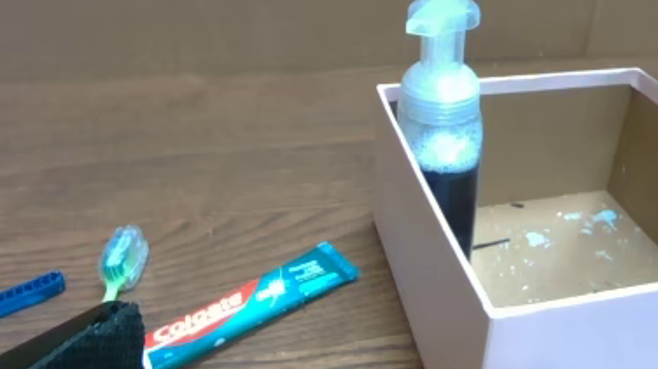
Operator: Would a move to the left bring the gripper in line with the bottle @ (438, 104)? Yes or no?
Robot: no
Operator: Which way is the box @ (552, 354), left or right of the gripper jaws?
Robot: right
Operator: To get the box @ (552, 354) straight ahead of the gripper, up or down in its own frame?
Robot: down
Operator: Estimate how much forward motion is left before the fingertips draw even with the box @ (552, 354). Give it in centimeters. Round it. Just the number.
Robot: 8
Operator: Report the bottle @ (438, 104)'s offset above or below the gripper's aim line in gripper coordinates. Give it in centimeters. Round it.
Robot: down by 4
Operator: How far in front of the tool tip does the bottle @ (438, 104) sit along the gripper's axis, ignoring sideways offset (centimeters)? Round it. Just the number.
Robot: 19
